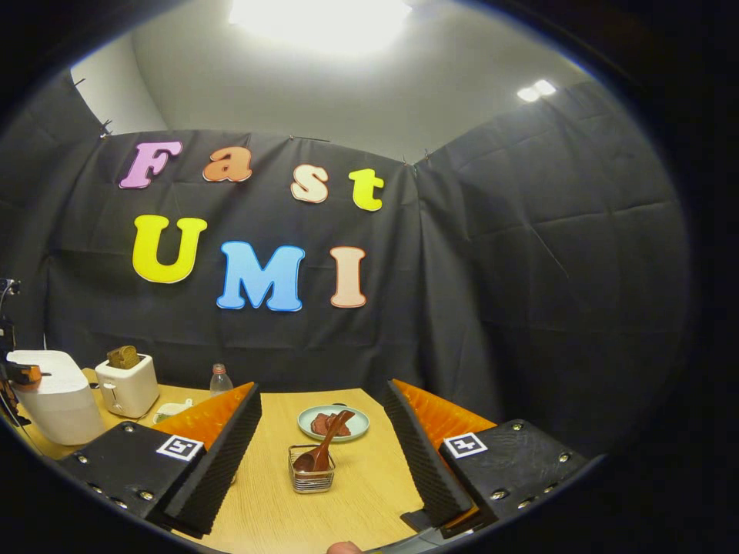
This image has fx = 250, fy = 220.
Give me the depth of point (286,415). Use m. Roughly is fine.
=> 0.61
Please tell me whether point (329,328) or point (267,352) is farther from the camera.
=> point (329,328)
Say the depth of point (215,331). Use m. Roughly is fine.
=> 0.81
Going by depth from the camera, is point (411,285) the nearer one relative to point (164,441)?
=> no
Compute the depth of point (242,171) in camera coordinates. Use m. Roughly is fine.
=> 0.95
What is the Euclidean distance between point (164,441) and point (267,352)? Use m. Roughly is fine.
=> 0.95
